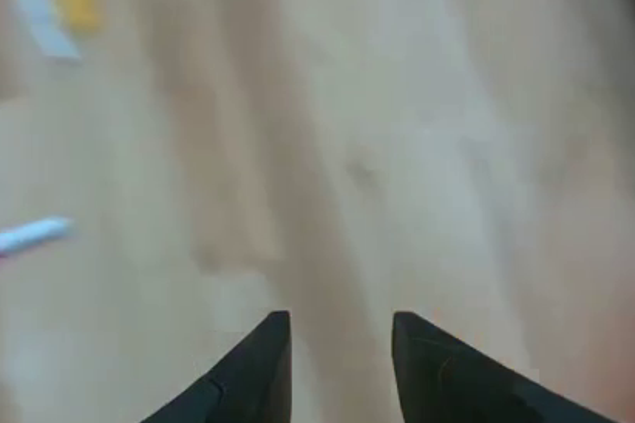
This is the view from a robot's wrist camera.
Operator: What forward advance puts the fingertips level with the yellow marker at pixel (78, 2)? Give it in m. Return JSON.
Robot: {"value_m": 0.24}
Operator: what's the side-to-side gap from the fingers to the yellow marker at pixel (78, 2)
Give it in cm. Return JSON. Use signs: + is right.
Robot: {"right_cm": -14}
